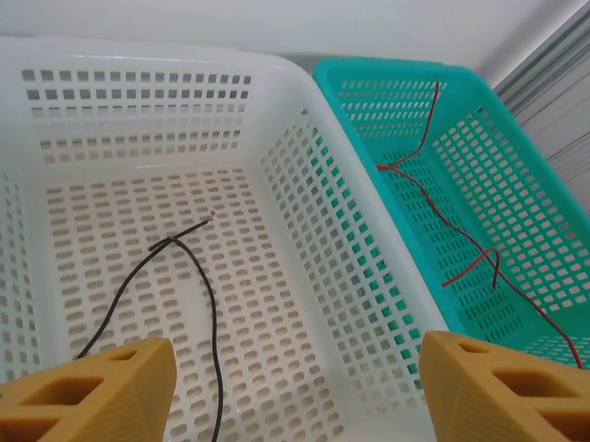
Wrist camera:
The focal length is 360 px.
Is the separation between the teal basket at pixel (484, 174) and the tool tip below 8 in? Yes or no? No.
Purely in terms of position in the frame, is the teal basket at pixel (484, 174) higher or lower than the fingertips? Higher.
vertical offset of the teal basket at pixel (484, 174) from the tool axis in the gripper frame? 3.0 in down.
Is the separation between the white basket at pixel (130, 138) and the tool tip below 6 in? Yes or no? No.
